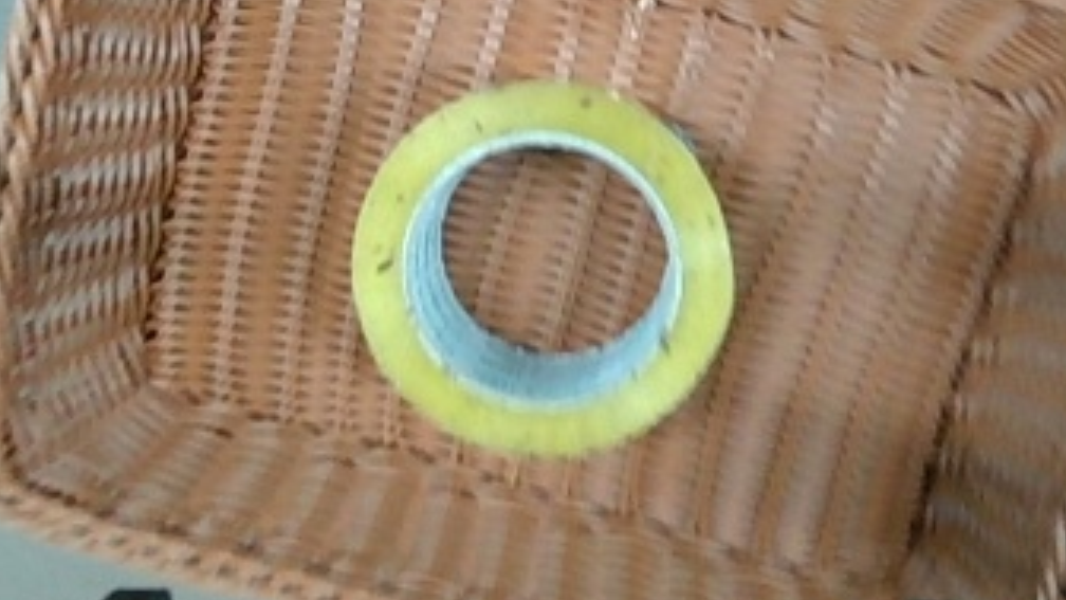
Looking through the camera, the tape at (540, 417) is about 0.37 m away.
The estimated width of the tape at (540, 417) is 0.11 m.
